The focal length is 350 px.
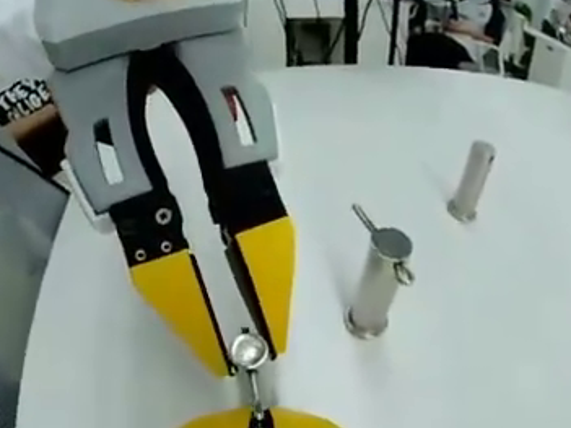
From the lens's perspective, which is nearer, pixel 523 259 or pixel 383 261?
pixel 383 261

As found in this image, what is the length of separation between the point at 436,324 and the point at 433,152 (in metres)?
0.210

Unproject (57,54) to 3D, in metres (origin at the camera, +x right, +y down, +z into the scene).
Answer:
(-0.076, -0.059, 0.092)

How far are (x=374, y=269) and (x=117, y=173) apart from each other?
0.370 feet

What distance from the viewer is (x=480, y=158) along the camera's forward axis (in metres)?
0.222

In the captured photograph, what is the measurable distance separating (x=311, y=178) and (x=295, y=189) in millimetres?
22

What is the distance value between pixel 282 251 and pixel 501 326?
0.543ft

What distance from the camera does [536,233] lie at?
247mm

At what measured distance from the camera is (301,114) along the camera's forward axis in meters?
0.393

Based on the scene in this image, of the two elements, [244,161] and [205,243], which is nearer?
[244,161]

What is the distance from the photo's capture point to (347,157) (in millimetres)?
320

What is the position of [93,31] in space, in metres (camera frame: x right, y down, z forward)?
(-0.060, -0.063, 0.090)

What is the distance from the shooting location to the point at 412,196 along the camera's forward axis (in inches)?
10.89

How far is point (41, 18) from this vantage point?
0.255 ft

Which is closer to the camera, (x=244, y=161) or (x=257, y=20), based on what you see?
(x=244, y=161)

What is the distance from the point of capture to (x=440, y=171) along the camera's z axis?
0.308 metres

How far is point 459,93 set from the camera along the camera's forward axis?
49.0 centimetres

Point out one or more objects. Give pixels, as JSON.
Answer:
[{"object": "thin cotter pin", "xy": [254, 397]}]
